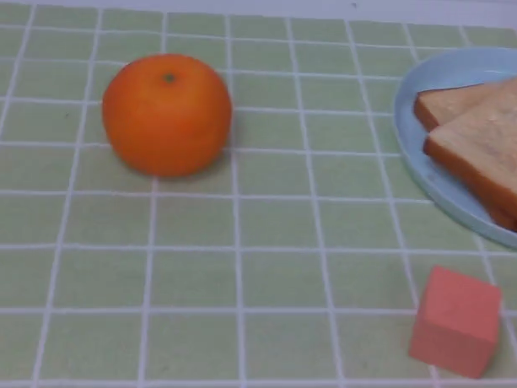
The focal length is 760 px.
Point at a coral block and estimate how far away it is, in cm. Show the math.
Pixel: (457, 320)
Edges: (418, 310), (497, 335)
Apparent span = sqrt((497 - 418)**2 + (335 - 310)**2) = 83 px
True span ~ 3.9 cm
Depth = focal length * true span / apparent span = 760 * 3.9 / 83 = 35.7 cm
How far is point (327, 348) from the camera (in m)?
0.386
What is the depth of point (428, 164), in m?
0.488
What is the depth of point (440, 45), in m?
0.595
